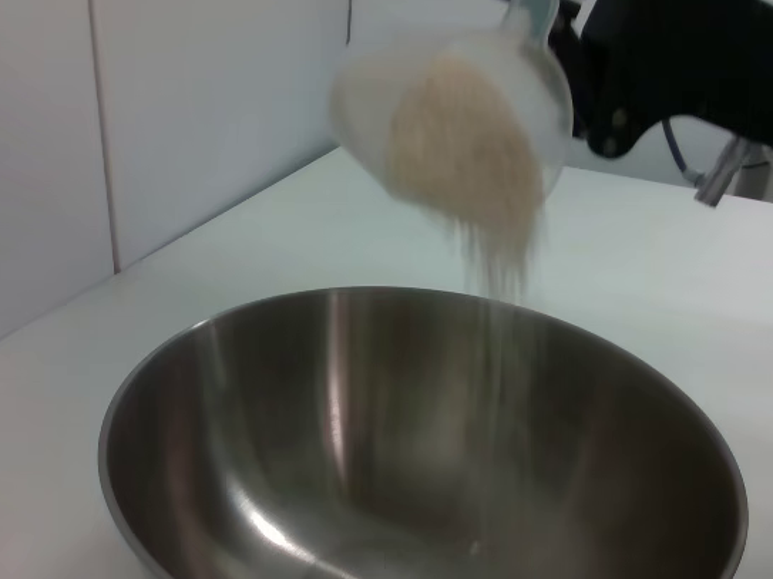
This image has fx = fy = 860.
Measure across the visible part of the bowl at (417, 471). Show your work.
Physical size ≈ 20.8 cm
Opposite edges: (100, 478), (740, 478)
Size in the image = 740 - 100 = 640 px
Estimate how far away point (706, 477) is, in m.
0.30
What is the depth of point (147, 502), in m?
0.32
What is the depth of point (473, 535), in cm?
38.3
